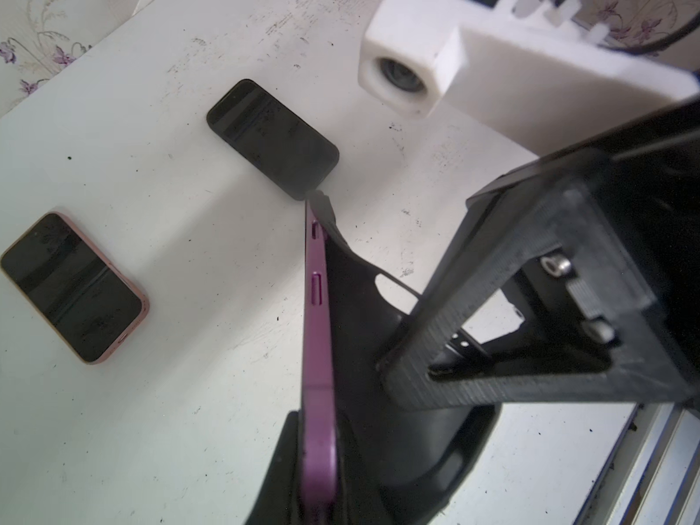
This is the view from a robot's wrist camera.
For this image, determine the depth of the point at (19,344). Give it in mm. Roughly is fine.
roughly 253mm

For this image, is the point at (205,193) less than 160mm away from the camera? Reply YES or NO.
NO

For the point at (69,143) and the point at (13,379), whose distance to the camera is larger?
the point at (69,143)

